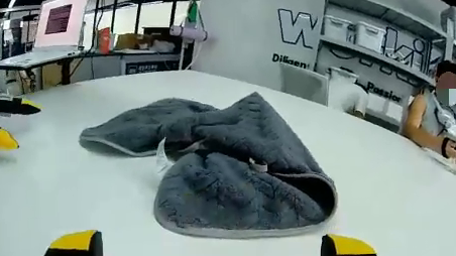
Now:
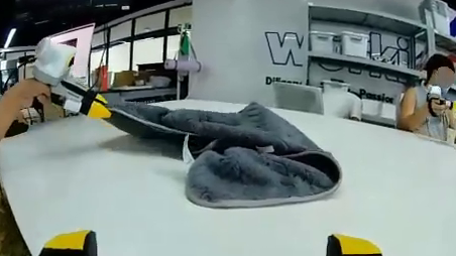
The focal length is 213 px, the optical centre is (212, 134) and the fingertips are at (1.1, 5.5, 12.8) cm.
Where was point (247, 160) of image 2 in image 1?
[229, 176]
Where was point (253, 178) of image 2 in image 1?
[232, 200]
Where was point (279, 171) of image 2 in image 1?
[265, 193]
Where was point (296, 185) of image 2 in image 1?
[280, 214]
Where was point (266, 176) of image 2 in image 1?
[248, 198]
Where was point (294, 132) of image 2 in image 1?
[295, 143]
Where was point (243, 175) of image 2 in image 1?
[221, 195]
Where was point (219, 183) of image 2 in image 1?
[192, 203]
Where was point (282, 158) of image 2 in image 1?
[272, 177]
